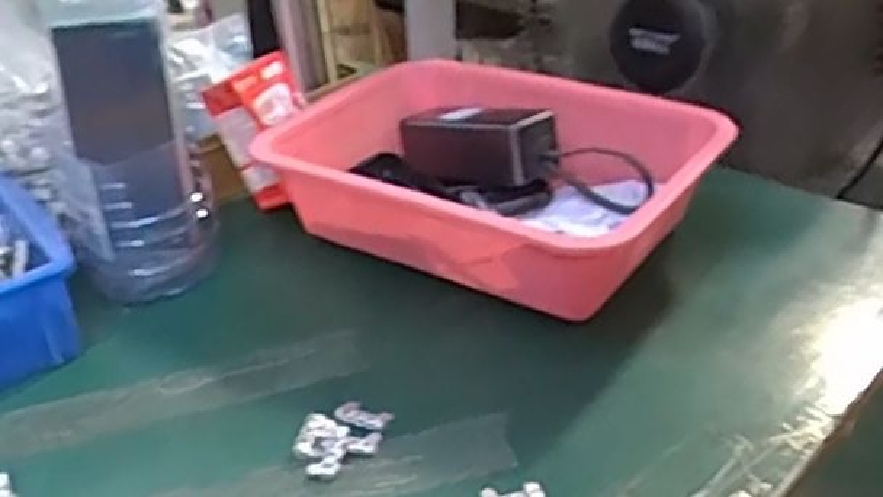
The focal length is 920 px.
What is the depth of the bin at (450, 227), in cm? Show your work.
Edges: (256, 135), (680, 221)
Real size ≈ 31.6 cm
Apparent size = √((680 - 256)² + (221 - 135)²) = 433 px
Depth = focal length × real size / apparent size = 920 × 31.6 / 433 = 67.1 cm
